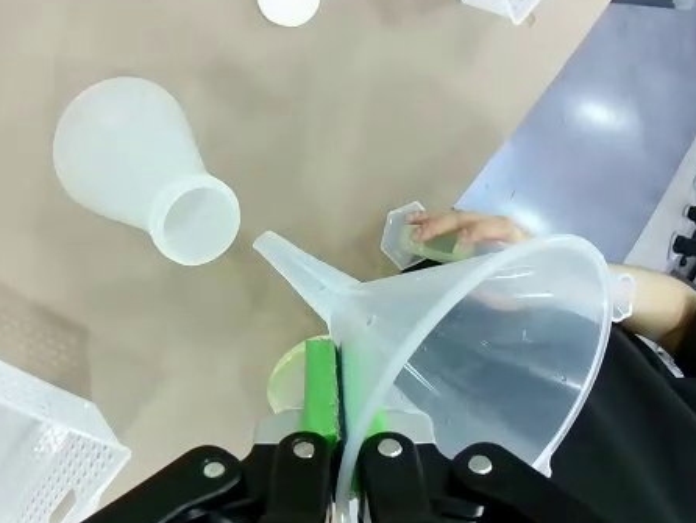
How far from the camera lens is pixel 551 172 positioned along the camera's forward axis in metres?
2.298

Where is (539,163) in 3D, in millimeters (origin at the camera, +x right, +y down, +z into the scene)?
(785, -396, 2208)

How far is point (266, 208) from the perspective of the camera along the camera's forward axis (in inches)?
19.71

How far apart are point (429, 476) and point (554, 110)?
2281 mm

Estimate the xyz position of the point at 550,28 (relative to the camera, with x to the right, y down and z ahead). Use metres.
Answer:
(0.253, -0.284, 0.630)

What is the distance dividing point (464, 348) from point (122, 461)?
14.75 inches

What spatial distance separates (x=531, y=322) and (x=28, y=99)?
0.354 metres

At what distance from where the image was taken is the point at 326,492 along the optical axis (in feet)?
0.306

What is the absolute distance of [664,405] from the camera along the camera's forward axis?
1.532 ft

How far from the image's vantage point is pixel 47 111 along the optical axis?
1.157 feet

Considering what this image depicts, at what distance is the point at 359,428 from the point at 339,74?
1.392ft

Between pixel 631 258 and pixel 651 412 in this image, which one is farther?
pixel 631 258

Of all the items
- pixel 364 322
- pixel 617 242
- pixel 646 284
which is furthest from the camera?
pixel 617 242

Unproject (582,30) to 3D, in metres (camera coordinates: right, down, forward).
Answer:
(0.318, -0.305, 0.672)

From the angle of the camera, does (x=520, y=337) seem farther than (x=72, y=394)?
No

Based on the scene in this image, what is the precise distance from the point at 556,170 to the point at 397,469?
2.423 meters

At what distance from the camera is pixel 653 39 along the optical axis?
2441 mm

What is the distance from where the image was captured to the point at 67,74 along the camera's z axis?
35.0 cm

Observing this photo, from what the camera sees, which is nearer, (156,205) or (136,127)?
(156,205)

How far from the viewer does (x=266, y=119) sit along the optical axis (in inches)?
18.24

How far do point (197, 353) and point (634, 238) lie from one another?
3.304 m

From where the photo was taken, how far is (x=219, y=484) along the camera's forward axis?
0.310 feet

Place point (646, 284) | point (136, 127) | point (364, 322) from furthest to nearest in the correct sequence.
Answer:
point (646, 284), point (136, 127), point (364, 322)
